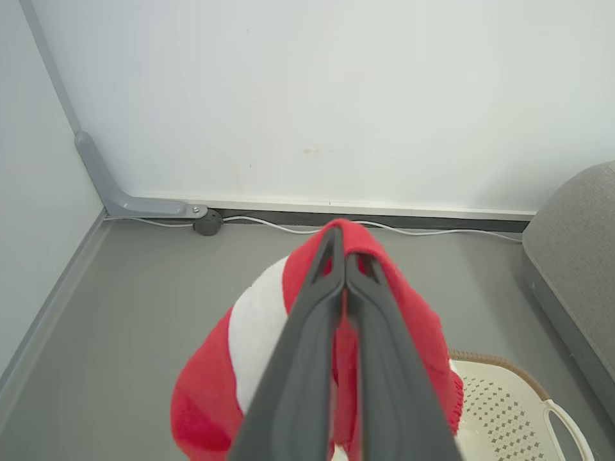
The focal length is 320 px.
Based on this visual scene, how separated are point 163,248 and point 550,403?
64.2 centimetres

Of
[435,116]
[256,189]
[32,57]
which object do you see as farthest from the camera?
[256,189]

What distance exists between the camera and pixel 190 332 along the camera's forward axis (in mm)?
510

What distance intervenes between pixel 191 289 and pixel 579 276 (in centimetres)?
62.8

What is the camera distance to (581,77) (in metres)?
0.473

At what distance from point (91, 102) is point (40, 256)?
0.243 meters

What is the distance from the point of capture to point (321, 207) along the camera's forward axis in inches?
25.95

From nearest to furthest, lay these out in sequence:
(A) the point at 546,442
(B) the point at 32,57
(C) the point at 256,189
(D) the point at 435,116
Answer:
(A) the point at 546,442, (B) the point at 32,57, (D) the point at 435,116, (C) the point at 256,189

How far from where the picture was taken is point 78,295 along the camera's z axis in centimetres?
54.3

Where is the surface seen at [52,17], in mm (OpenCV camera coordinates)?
(-340, -283, 414)

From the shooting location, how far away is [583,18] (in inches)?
16.16

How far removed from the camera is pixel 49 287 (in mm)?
466

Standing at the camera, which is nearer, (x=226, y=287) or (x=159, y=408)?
(x=159, y=408)

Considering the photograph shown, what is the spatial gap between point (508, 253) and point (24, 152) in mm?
871

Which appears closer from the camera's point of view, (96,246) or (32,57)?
(32,57)

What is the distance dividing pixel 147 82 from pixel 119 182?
0.701 feet

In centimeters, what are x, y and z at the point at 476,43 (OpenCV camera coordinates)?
(25.6, -28.5, 44.3)

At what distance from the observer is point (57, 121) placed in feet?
1.535

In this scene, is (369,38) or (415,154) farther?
(415,154)

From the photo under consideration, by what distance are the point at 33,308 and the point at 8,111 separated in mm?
255

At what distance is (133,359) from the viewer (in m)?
0.476

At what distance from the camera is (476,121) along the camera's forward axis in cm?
53.6

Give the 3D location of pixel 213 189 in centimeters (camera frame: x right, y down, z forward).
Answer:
(-18.4, -8.1, 63.2)
